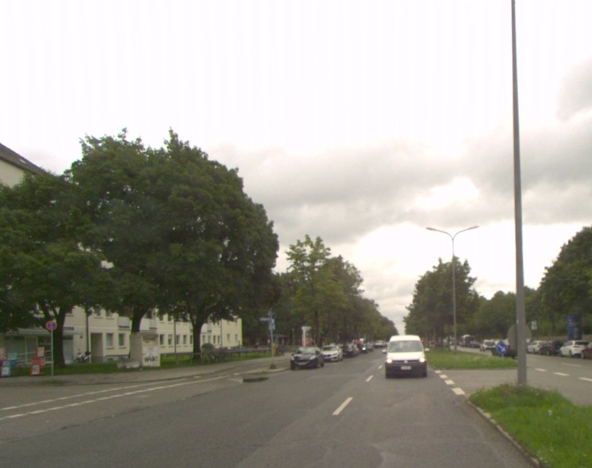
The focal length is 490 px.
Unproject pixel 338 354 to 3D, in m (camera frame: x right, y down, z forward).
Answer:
(3.70, 9.91, 40.02)

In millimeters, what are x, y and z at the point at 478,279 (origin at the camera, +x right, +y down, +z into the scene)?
(16630, 3803, 41957)

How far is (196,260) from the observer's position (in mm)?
30380

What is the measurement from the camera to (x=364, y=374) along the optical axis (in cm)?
2264

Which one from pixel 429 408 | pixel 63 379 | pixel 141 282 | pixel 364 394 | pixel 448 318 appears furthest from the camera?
pixel 448 318

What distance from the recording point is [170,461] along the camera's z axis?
23.9 ft

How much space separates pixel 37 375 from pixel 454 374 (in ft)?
73.0

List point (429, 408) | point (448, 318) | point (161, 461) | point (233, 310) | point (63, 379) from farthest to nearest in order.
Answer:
point (448, 318), point (233, 310), point (63, 379), point (429, 408), point (161, 461)

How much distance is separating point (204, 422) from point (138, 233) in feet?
71.7

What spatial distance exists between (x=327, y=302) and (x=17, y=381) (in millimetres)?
27755

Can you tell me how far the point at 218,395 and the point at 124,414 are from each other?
4497 millimetres

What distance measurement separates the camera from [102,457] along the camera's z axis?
793 cm

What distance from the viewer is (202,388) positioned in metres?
19.8

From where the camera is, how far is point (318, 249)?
49.1 m

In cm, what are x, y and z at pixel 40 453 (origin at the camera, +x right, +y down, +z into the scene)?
(-421, 373, 869)

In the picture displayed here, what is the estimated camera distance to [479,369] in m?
21.6

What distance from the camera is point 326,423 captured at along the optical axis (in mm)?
9479

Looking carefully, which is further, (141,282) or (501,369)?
(141,282)

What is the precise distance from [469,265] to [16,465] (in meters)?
39.1

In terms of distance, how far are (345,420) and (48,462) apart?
5236 millimetres

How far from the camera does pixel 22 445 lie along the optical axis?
959cm

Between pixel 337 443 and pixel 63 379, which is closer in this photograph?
pixel 337 443
